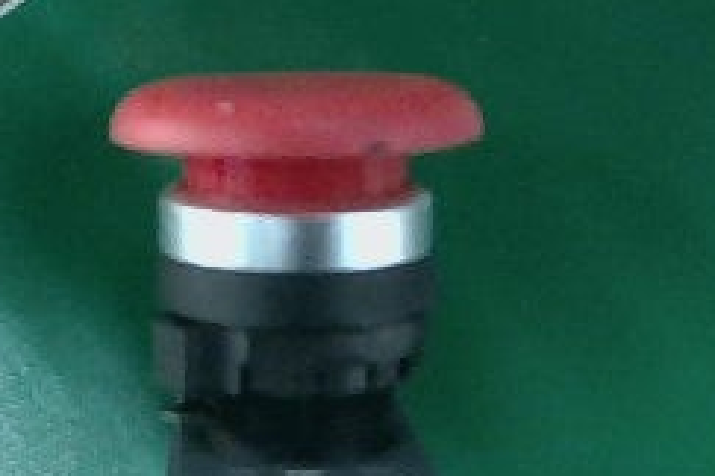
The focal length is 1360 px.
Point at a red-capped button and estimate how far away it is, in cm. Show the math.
Position in the image: (283, 142)
Opposite edges: (116, 142), (466, 142)
Span in pixels = 466 - 116 = 350 px
Real span ≈ 3.8 cm
Depth = focal length × real span / span in pixels = 1360 × 3.8 / 350 = 14.8 cm
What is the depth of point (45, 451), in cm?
17.6
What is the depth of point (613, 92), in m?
0.173
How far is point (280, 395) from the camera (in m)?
0.139
